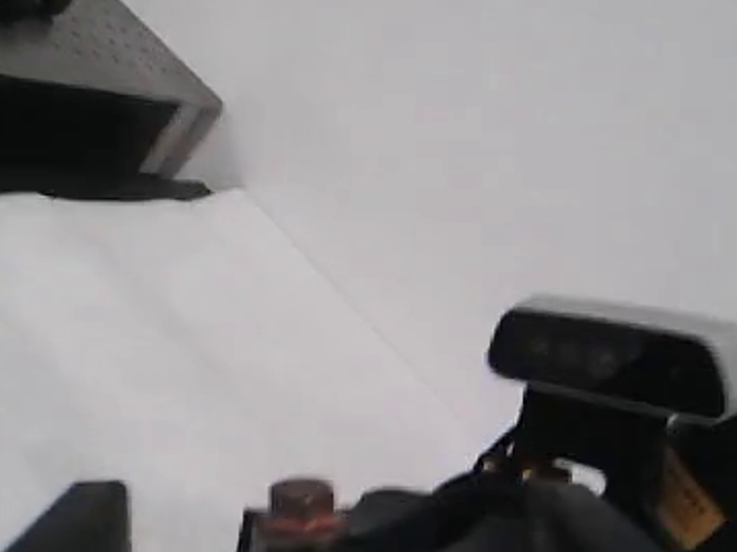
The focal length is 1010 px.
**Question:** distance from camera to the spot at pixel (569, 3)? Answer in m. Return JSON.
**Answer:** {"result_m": 0.765}

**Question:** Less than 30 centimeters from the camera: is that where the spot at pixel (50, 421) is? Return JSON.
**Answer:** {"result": false}

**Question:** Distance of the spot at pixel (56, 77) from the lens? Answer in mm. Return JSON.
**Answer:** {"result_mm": 660}

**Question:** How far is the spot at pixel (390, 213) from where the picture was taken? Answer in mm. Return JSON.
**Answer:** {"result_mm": 845}

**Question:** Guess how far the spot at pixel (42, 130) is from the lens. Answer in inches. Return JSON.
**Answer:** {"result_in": 26.8}

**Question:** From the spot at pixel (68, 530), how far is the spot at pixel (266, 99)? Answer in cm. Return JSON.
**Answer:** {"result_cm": 80.2}

